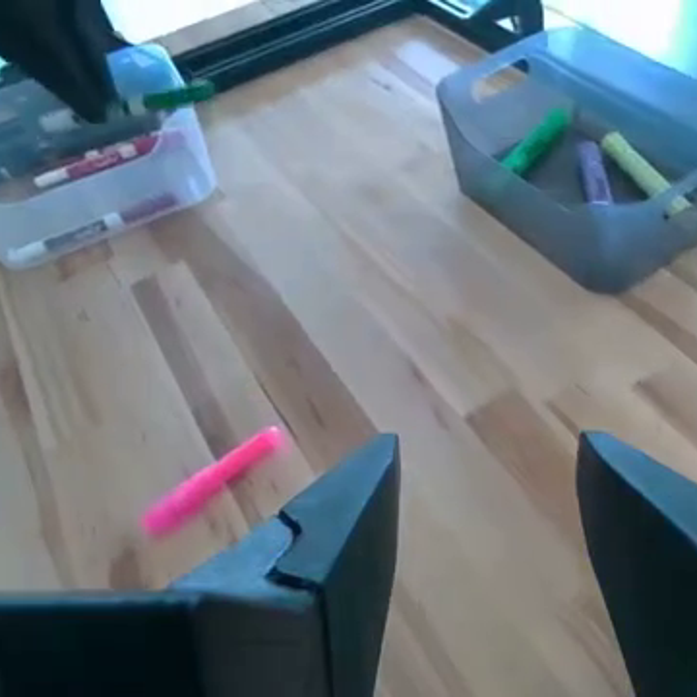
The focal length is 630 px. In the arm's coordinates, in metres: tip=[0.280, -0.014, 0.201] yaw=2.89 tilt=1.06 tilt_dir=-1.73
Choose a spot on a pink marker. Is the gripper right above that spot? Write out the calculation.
Pink marker: at (181, 504)
Spot straight below the gripper: below the image
Gap right in the image ≈ -0.184 m
Gap up in the image ≈ 0.101 m
Image right, in the arm's axes = (cos(yaw), sin(yaw)) = (cos(2.89), sin(2.89)) = (-0.969, 0.249)
Image up, in the arm's axes = (-sin(yaw), cos(yaw)) = (-0.249, -0.969)
Move = gap right × image right + gap up × image up = -0.184 × (-0.969, 0.249) + 0.101 × (-0.249, -0.969) = (0.153, -0.144) m
Goal = tip + move = (0.280, -0.014) + (0.153, -0.144) = (0.433, -0.158) m
Distance to move = √(0.153² + (-0.144)²) = 0.210 m
Lined up (within 0.02 m)? 0.210 ≥ 0.02, so no
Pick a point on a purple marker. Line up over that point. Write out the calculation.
Purple marker: at (593, 177)
Spot straight below the gripper: below the image
Gap right in the image ≈ 0.076 m
Gap up in the image ≈ 0.339 m
Image right, in the arm's axes = (cos(yaw), sin(yaw)) = (cos(2.89), sin(2.89)) = (-0.969, 0.249)
Image up, in the arm's axes = (-sin(yaw), cos(yaw)) = (-0.249, -0.969)
Move = gap right × image right + gap up × image up = 0.076 × (-0.969, 0.249) + 0.339 × (-0.249, -0.969) = (-0.158, -0.310) m
Goal = tip + move = (0.280, -0.014) + (-0.158, -0.310) = (0.122, -0.324) m
Distance to move = √((-0.158)² + (-0.310)²) = 0.348 m
Lined up to begin with (within 0.02 m)? 0.348 ≥ 0.02, so no
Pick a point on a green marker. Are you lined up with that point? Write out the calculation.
Green marker: at (533, 146)
Spot straight below the gripper: below the image
Gap right in the image ≈ 0.037 m
Gap up in the image ≈ 0.389 m
Image right, in the arm's axes = (cos(yaw), sin(yaw)) = (cos(2.89), sin(2.89)) = (-0.969, 0.249)
Image up, in the arm's axes = (-sin(yaw), cos(yaw)) = (-0.249, -0.969)
Move = gap right × image right + gap up × image up = 0.037 × (-0.969, 0.249) + 0.389 × (-0.249, -0.969) = (-0.133, -0.368) m
Goal = tip + move = (0.280, -0.014) + (-0.133, -0.368) = (0.147, -0.382) m
Distance to move = √((-0.133)² + (-0.368)²) = 0.391 m
Lined up (within 0.02 m)? 0.391 ≥ 0.02, so no
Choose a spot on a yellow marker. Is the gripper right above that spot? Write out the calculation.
Yellow marker: at (614, 146)
Spot straight below the gripper: below the image
Gap right in the image ≈ 0.097 m
Gap up in the image ≈ 0.372 m
Image right, in the arm's axes = (cos(yaw), sin(yaw)) = (cos(2.89), sin(2.89)) = (-0.969, 0.249)
Image up, in the arm's axes = (-sin(yaw), cos(yaw)) = (-0.249, -0.969)
Move = gap right × image right + gap up × image up = 0.097 × (-0.969, 0.249) + 0.372 × (-0.249, -0.969) = (-0.187, -0.336) m
Goal = tip + move = (0.280, -0.014) + (-0.187, -0.336) = (0.093, -0.350) m
Distance to move = √((-0.187)² + (-0.336)²) = 0.385 m
Lined up (within 0.02 m)? 0.385 ≥ 0.02, so no
